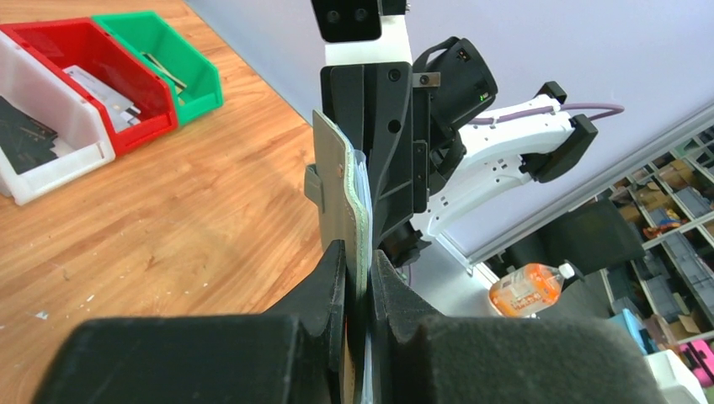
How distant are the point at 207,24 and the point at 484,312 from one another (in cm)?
94.6

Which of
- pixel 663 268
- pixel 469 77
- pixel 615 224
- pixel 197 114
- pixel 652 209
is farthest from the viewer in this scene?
pixel 652 209

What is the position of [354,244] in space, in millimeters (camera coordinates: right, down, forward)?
(-3, 13, 121)

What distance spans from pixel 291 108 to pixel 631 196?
566.8cm

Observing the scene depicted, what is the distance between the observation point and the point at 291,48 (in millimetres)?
874

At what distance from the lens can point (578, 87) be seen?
715 mm

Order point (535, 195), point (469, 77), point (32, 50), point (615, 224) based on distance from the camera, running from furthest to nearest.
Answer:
point (615, 224) → point (535, 195) → point (32, 50) → point (469, 77)

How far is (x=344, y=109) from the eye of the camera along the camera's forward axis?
0.222m

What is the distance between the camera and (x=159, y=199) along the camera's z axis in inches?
20.06

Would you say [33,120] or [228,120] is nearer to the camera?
[33,120]

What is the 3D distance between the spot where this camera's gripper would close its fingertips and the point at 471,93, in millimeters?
206

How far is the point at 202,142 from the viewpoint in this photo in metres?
0.619

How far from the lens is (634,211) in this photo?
4.815 m

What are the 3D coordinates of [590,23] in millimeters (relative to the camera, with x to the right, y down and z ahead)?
(417, -334, 660)

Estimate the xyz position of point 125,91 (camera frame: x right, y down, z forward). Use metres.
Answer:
(-0.363, -0.174, 0.548)

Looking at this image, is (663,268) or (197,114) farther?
(663,268)

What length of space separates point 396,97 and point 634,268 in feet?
17.342

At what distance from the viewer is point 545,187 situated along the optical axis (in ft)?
2.701

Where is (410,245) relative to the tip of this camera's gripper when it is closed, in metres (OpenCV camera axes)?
(0.078, 0.047, 0.452)

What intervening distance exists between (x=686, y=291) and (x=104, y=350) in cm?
527.8

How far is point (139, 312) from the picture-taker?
413mm

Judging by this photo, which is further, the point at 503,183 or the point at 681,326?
the point at 681,326

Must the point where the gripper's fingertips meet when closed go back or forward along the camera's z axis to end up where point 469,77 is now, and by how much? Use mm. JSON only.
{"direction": "forward", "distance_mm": 144}

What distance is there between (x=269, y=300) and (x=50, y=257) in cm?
25.9

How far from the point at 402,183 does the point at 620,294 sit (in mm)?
5137

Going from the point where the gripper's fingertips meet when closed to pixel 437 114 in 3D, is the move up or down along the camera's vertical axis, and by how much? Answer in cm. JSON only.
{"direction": "up", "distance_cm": 9.7}

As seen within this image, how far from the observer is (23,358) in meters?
0.332
